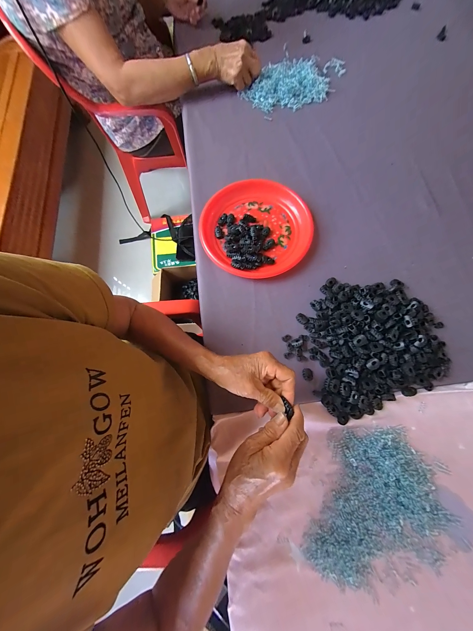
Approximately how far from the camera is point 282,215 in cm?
47.4

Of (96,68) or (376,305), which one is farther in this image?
(96,68)

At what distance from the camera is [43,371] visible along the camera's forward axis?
0.16 metres

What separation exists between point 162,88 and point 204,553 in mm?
907

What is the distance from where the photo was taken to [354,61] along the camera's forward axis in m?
0.61

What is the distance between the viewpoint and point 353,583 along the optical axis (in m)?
0.31

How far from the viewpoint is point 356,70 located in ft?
1.95

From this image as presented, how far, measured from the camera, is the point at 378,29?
62.5 cm

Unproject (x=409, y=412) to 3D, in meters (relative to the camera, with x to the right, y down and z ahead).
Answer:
(0.301, 0.168, 0.377)

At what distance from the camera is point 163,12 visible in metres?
0.71

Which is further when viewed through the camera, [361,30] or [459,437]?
[361,30]

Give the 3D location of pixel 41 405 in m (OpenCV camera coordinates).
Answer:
(-0.140, 0.064, 0.156)

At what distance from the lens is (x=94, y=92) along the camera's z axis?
0.65 m

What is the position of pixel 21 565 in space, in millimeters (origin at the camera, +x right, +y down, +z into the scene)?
(-126, 147, 127)

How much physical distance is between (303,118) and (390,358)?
62.2 cm

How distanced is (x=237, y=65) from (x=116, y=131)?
0.47 metres

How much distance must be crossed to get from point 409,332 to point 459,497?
26.7cm

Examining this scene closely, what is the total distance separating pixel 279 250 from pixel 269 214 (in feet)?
0.29

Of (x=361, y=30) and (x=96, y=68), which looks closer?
(x=96, y=68)

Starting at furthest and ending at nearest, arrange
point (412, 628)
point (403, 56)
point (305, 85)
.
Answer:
point (403, 56) > point (305, 85) > point (412, 628)

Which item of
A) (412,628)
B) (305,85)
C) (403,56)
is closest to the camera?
(412,628)

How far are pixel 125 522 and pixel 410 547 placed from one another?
1.404 feet

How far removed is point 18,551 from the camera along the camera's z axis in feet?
0.42
